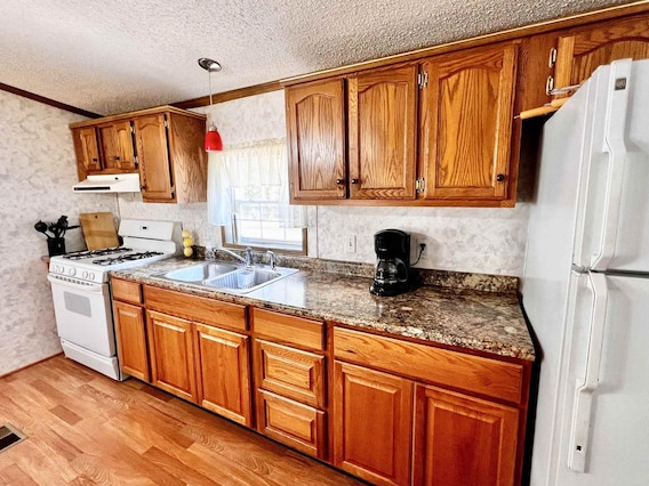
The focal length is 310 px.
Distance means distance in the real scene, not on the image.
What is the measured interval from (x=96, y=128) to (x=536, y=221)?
135 inches

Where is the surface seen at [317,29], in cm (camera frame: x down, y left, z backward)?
(-104, 3, -151)

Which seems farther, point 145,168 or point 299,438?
point 145,168

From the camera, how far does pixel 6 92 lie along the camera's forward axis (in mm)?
2615

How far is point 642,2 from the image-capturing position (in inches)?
40.1

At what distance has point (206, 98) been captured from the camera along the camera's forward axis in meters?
2.56

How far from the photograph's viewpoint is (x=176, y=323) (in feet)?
6.93

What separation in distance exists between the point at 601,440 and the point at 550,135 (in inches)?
38.6

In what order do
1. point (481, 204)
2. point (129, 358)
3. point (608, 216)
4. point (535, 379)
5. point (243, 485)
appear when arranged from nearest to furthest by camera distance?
point (608, 216) < point (535, 379) < point (481, 204) < point (243, 485) < point (129, 358)

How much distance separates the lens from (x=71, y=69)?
226cm

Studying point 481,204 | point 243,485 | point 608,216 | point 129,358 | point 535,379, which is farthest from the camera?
point 129,358

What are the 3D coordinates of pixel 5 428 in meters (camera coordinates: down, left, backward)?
(1.22, 2.10, -2.18)

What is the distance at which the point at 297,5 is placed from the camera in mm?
1366

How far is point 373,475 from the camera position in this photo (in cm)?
154

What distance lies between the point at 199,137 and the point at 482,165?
7.28 ft

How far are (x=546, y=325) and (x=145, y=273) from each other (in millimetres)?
2401

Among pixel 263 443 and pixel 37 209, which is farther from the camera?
pixel 37 209

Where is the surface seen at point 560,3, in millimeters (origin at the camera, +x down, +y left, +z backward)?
(-936, -923, -1171)

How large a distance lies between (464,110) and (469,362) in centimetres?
106

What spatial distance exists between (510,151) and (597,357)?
2.87 ft

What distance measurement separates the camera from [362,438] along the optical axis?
152cm

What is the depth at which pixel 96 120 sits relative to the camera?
279cm

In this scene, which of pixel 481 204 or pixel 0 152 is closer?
pixel 481 204
